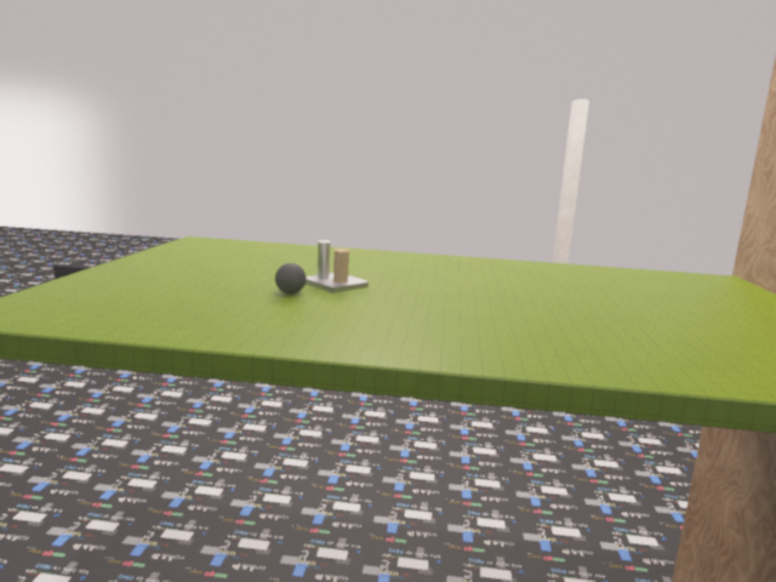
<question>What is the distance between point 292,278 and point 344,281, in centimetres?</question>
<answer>about 9.2 centimetres</answer>
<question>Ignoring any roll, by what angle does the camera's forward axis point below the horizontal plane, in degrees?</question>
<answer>about 14°</answer>
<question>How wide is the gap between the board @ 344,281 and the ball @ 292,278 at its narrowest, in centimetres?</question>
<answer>about 3.1 centimetres</answer>
